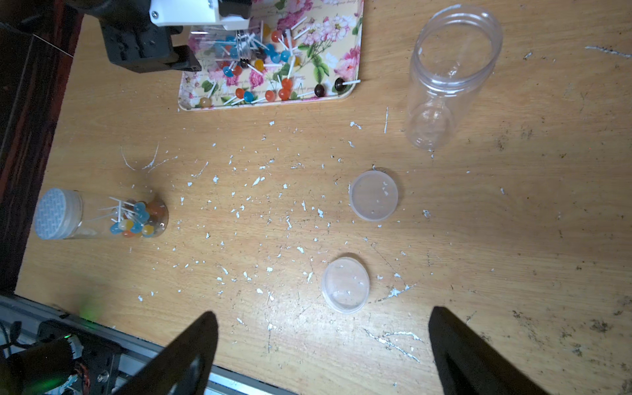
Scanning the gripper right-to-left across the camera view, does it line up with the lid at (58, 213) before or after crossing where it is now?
After.

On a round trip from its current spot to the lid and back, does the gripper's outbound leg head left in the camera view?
Yes.

